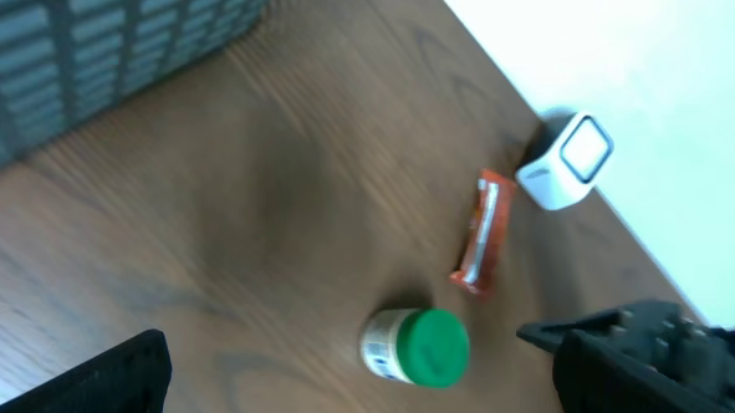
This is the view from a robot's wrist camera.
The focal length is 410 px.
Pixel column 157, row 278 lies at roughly 32 cm from the camera.
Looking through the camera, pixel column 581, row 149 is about 57 cm away.
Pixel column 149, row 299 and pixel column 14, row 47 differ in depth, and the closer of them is pixel column 14, row 47.
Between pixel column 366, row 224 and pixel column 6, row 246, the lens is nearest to pixel column 6, row 246.
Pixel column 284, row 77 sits 43 cm from the camera.
